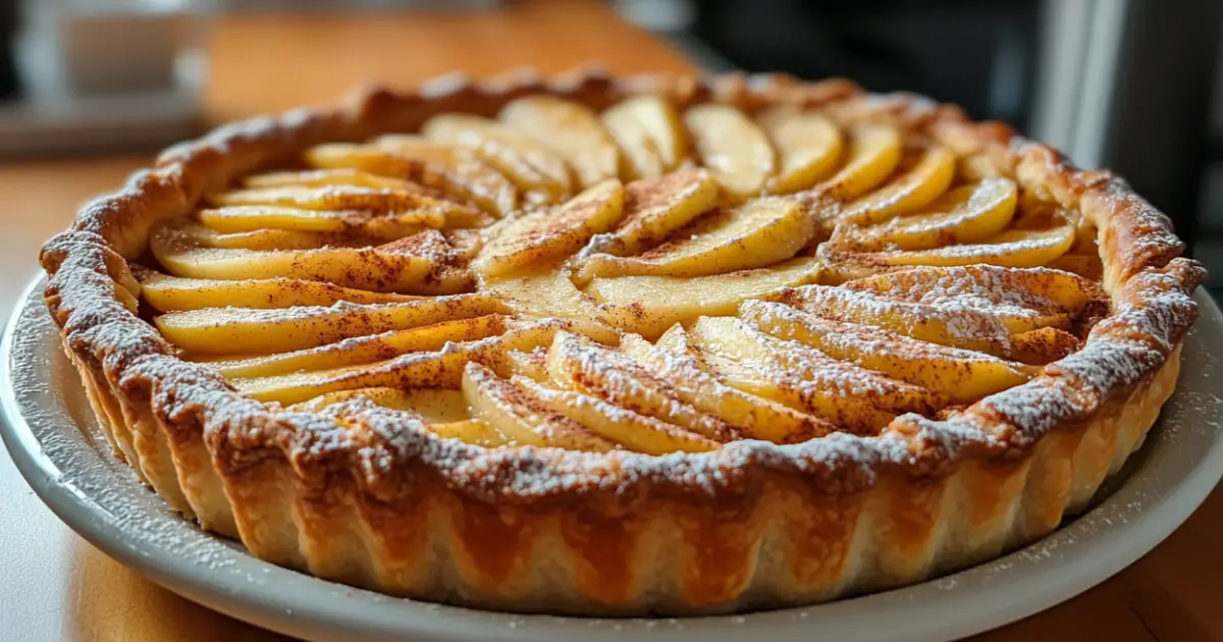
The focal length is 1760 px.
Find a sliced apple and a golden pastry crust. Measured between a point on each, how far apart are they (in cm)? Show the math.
Sliced apple: pixel (405, 366), depth ~ 37.9 cm
Golden pastry crust: pixel (623, 500), depth ~ 33.0 cm
Offset in the image plane ~ 5.2 cm
Depth offset = 37.9 - 33.0 = 4.9 cm
Distance = sqrt(offset in the image plane**2 + depth offset**2) = sqrt(5.2**2 + 4.9**2) = 7.1 cm
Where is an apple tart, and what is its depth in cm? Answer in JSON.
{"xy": [624, 337], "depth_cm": 40.2}
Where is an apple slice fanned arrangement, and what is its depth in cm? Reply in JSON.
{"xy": [625, 279], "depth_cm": 42.7}
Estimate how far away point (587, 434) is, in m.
0.355
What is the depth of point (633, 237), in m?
0.447
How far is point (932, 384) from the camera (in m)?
0.376
